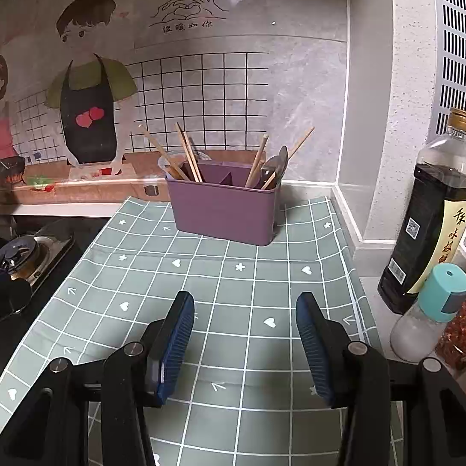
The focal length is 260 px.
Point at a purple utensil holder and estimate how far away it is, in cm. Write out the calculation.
Position in the image: (230, 212)
Edge pixels: (215, 237), (226, 162)
Apparent span = √((226 − 215)² + (237 − 162)²) = 76 px
True span ≈ 13.4 cm
Depth = focal length × true span ÷ apparent span = 260 × 13.4 ÷ 76 = 45.8 cm
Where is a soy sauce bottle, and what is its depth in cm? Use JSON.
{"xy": [449, 173], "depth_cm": 19.8}
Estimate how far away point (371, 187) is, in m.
0.330
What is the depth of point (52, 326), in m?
0.275
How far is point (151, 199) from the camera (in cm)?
56.2
